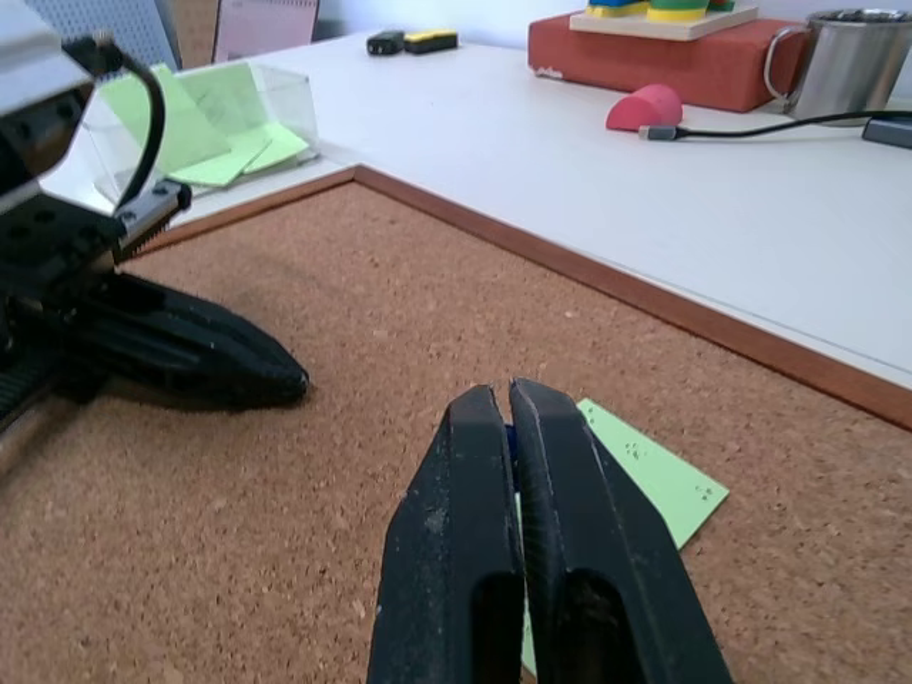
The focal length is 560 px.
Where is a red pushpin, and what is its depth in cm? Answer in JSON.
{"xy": [653, 106], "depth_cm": 42.2}
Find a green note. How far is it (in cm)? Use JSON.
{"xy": [686, 495], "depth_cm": 15.2}
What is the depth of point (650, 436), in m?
0.171
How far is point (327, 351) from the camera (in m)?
0.213
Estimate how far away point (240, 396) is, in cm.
18.4
